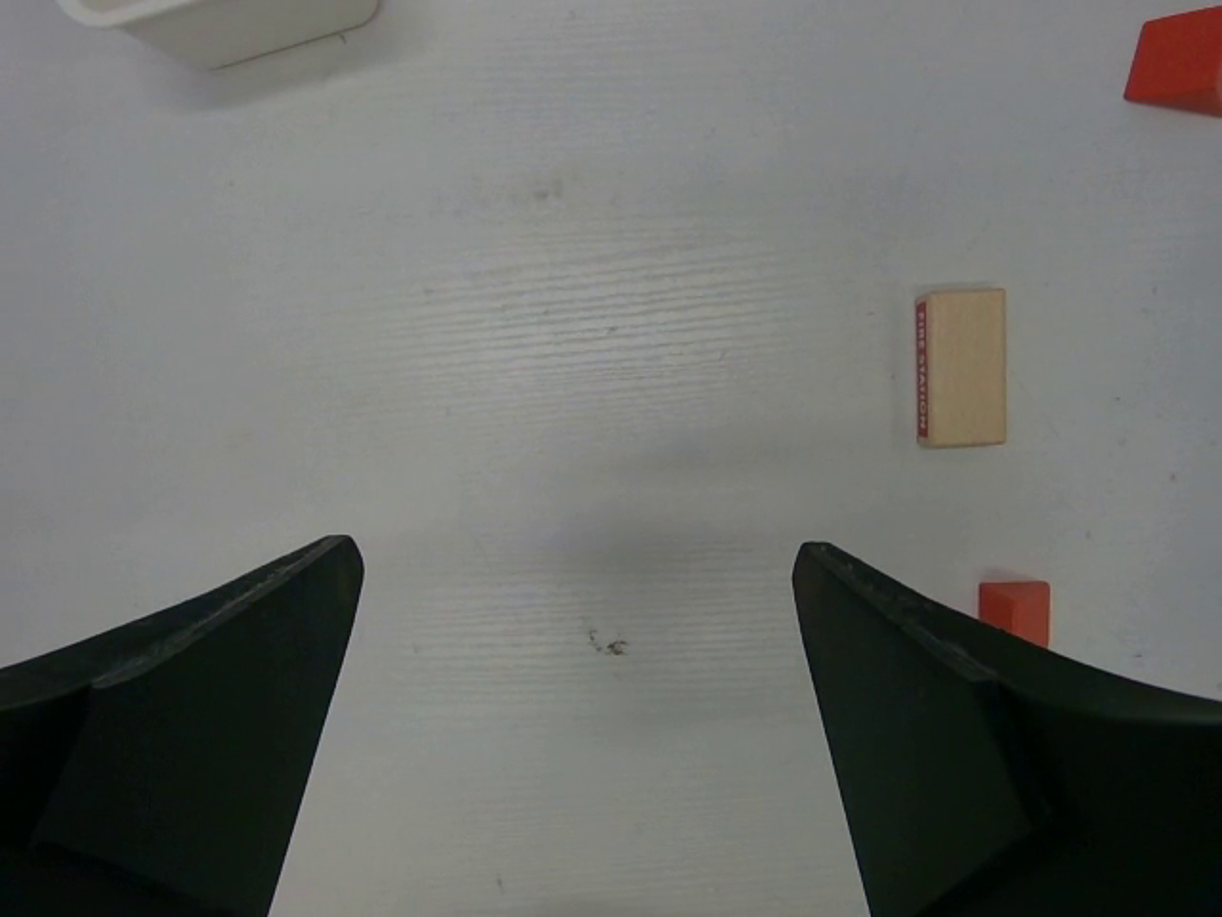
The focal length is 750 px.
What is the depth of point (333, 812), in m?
0.323
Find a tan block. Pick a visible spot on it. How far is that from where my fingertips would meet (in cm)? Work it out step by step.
Where the fingertips would meet: pixel (576, 555), depth ≈ 14.9 cm
Tan block: pixel (961, 323), depth ≈ 27.9 cm
Ahead = object depth − fingertip depth = 27.9 − 14.9 = 13.0 cm
Right of the fingertips ≈ 14.0 cm
Down from the fingertips ≈ -7.2 cm
Total distance = √(ahead² + right² + down²) = √(13.0² + 14.0² + (-7.2)²) = 20.4 cm
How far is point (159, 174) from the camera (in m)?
0.304
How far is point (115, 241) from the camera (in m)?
0.307
